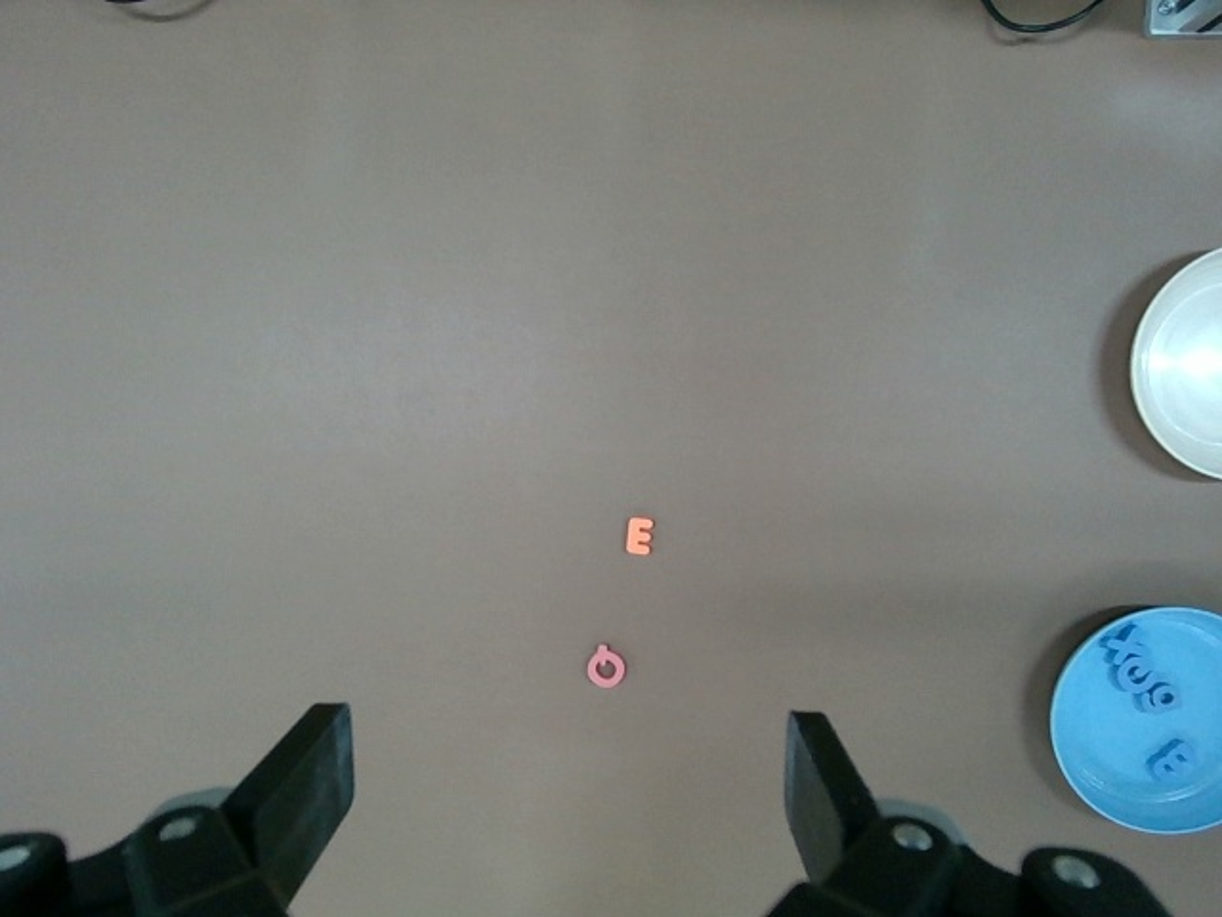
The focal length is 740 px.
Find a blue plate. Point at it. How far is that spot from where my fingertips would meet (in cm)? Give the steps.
Where the fingertips would meet: pixel (570, 746), depth ≈ 16.4 cm
Blue plate: pixel (1138, 688), depth ≈ 64.2 cm
Forward = object depth − fingertip depth = 64.2 − 16.4 = 47.8 cm
Right of the fingertips ≈ 46.8 cm
Down from the fingertips ≈ 13.2 cm
Total distance = √(forward² + right² + down²) = √(47.8² + 46.8² + 13.2²) = 68.2 cm
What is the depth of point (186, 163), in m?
0.661
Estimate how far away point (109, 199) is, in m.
0.666
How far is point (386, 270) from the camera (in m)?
0.659
